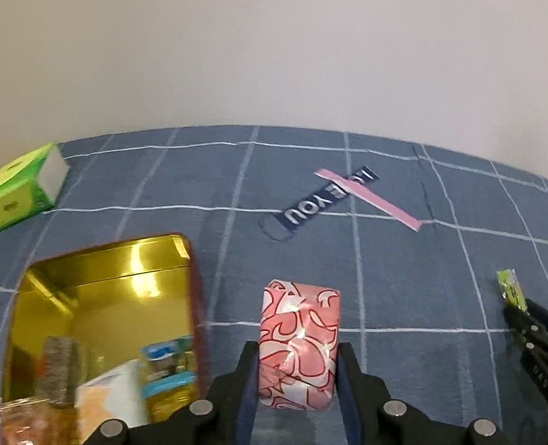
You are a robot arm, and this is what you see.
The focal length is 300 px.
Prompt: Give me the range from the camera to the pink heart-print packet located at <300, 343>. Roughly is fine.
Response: 4 inches from the camera.

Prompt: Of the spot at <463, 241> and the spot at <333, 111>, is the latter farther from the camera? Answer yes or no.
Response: Yes

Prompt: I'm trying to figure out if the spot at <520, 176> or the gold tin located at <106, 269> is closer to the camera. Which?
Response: The gold tin located at <106, 269>.

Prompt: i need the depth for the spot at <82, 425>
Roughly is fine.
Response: It's about 5 inches away.

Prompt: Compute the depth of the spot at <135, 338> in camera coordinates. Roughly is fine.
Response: It's roughly 9 inches from the lens.

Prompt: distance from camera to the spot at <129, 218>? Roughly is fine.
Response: It's 12 inches away.

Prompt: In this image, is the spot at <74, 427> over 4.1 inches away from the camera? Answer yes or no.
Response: Yes

